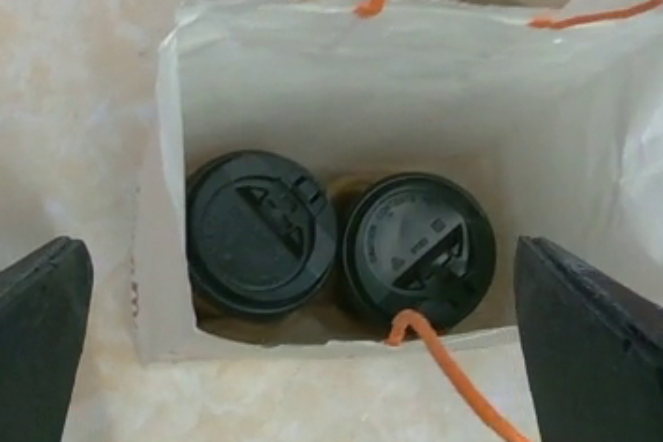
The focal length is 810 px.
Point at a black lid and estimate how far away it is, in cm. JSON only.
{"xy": [261, 218], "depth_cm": 42.1}
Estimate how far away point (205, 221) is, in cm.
41.1
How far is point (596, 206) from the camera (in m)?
0.376
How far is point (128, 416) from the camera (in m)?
0.487
